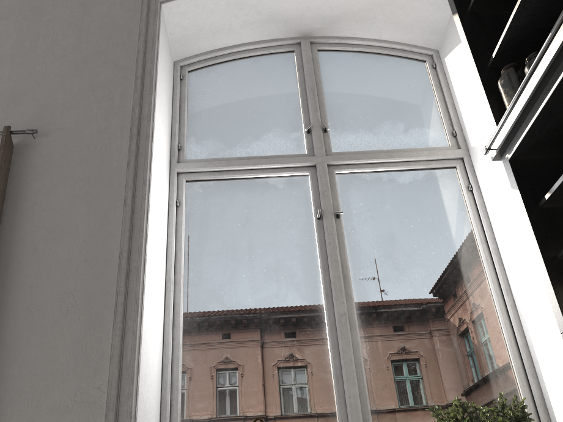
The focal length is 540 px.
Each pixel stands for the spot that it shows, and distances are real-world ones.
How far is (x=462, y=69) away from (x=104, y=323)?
249cm

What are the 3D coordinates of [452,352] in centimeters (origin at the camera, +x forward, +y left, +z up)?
(270, -85, -70)

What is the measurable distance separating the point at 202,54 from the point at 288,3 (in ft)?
2.15

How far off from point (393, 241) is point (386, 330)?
1.68ft

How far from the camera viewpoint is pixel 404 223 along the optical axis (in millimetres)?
3062

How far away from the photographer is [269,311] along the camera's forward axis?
2786 mm

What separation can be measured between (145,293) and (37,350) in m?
0.47

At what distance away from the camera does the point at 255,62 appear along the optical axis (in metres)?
3.67

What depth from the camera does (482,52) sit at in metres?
2.49

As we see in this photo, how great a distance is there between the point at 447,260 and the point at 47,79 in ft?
7.75

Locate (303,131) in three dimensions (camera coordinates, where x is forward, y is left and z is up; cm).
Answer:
(338, -14, 50)

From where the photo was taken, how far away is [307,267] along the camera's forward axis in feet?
9.56

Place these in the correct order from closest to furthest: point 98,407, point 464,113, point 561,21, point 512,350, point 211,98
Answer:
1. point 561,21
2. point 98,407
3. point 512,350
4. point 464,113
5. point 211,98

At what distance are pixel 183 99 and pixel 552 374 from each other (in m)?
2.56

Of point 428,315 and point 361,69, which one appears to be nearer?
point 428,315

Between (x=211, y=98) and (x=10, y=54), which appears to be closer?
(x=10, y=54)

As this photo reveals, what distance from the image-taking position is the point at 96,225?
8.02 feet

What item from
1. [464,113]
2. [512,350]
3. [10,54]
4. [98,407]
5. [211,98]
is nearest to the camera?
[98,407]

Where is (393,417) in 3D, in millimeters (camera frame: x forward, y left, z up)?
(2537, -524, -963)

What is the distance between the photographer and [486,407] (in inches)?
98.0

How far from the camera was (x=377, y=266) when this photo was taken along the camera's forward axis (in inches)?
115

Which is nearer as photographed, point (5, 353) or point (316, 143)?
point (5, 353)

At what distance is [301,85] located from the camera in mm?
3548
